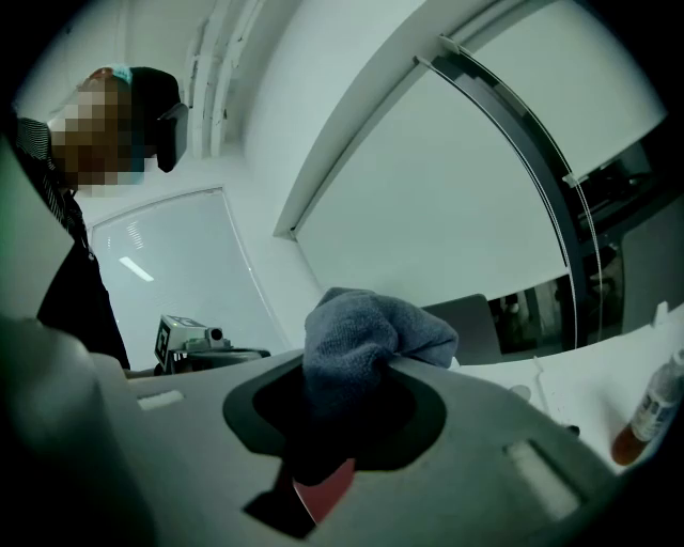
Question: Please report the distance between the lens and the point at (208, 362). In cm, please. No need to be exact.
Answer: 14 centimeters

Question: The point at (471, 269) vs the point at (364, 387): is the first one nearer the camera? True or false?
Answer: false

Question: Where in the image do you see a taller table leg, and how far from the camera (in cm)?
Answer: I can't see the taller table leg here.

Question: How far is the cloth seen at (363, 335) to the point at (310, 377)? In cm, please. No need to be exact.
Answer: 4 centimeters

